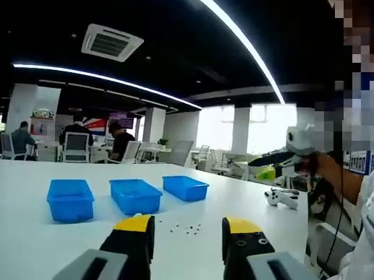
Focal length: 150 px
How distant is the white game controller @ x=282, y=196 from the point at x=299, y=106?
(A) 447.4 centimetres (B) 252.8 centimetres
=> A
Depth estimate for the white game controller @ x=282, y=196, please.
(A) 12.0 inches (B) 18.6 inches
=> B
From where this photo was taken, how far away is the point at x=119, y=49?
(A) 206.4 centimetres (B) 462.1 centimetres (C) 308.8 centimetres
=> A
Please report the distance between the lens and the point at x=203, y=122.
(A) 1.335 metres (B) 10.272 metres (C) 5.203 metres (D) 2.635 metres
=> C
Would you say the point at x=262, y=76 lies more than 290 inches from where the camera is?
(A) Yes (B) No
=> B
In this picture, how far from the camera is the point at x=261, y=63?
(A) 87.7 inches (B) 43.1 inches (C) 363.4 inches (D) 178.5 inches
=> A
